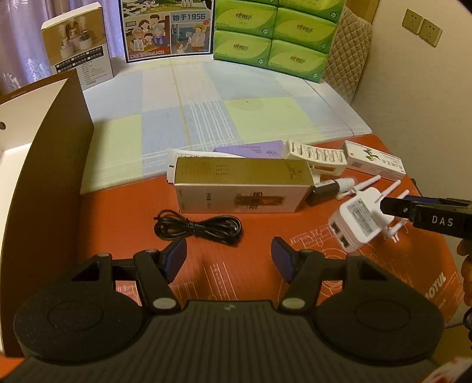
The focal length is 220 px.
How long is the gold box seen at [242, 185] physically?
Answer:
At its longest, the gold box seen at [242, 185] measures roughly 14.1 cm.
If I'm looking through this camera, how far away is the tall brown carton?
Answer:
The tall brown carton is at a depth of 17.0 cm.
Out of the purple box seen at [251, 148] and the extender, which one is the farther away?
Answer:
In terms of distance to the camera, between the purple box seen at [251, 148] and the extender the larger belongs to the purple box.
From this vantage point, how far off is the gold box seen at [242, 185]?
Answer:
The gold box seen at [242, 185] sits 21.3 cm from the camera.
